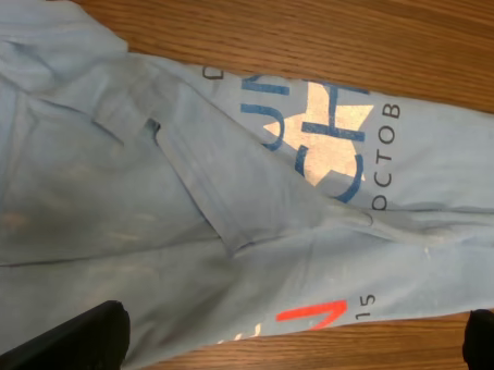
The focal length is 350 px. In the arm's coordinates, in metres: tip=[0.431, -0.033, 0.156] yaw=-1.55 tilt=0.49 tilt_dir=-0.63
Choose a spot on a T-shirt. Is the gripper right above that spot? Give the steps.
T-shirt: pixel (258, 205)
Spot straight below the gripper: (229, 230)
Gap right in the picture: about 0.021 m
Gap up in the picture: about 0.016 m
Picture right, in the arm's axes = (cos(yaw), sin(yaw)) = (cos(-1.55), sin(-1.55)) = (0.021, -1.000)
Picture up, in the arm's axes = (-sin(yaw), cos(yaw)) = (1.000, 0.021)
Move = gap right * picture right + gap up * picture up = 0.021 * (0.021, -1.000) + 0.016 * (1.000, 0.021) = (0.016, -0.021) m
Target = tip + move = (0.431, -0.033) + (0.016, -0.021) = (0.447, -0.054) m
Length of the move = sqrt(0.016^2 + (-0.021)^2) = 0.026 m
Lined up (within 0.02 m)? 0.026 >= 0.02, so no
